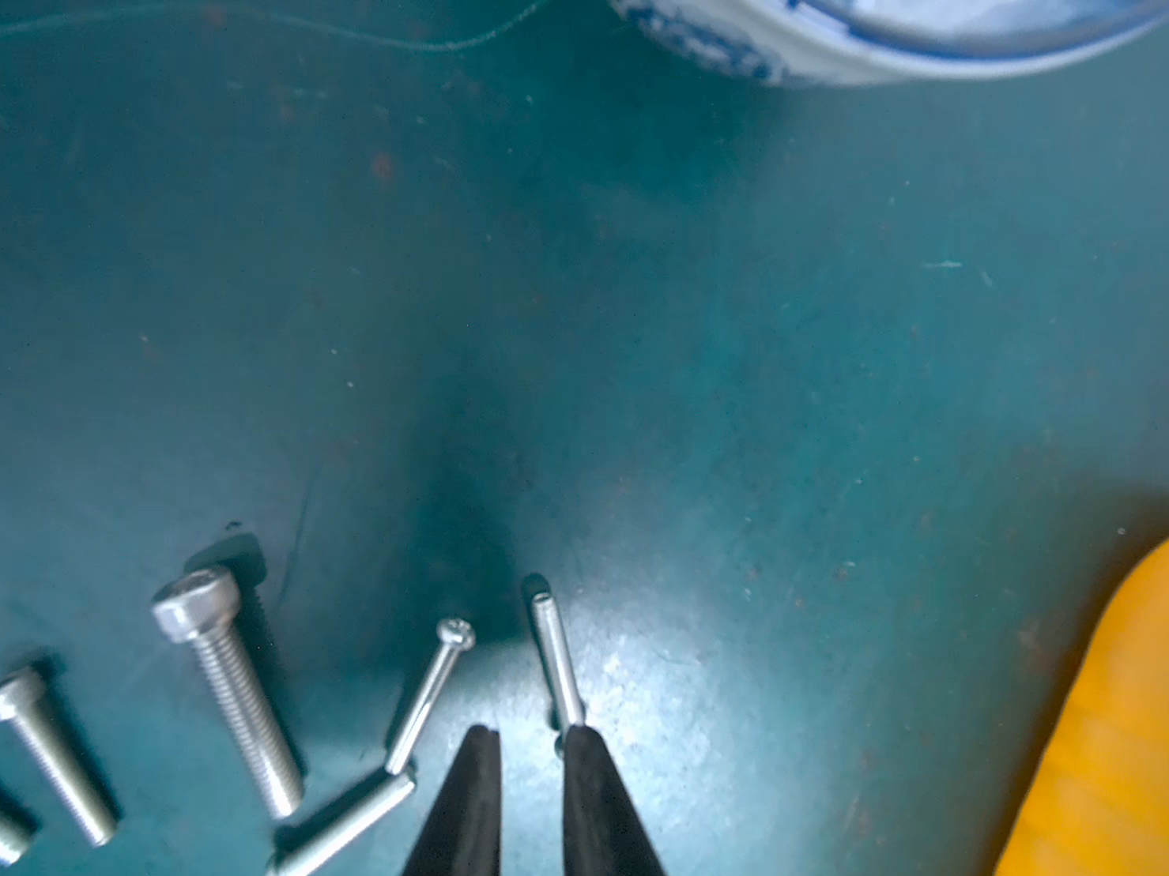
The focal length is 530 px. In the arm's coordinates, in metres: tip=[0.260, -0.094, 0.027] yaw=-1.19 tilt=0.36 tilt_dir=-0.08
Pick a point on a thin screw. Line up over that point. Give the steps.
Thin screw: pixel (556, 657)
Spot straight below the gripper: (521, 697)
Error right in the image ≈ 0.008 m
Error up in the image ≈ 0.009 m
Image right, in the arm's axes = (cos(yaw), sin(yaw)) = (cos(-1.19), sin(-1.19)) = (0.372, -0.928)
Image up, in the arm's axes = (-sin(yaw), cos(yaw)) = (0.928, 0.372)
Move = error right × image right + error up × image up = 0.008 × (0.372, -0.928) + 0.009 × (0.928, 0.372) = (0.011, -0.004) m
Target = tip + move = (0.260, -0.094) + (0.011, -0.004) = (0.271, -0.098) m
Length of the move = √(0.011² + (-0.004)²) = 0.012 m
Lined up already (within 0.02 m)? 0.012 < 0.02, so yes
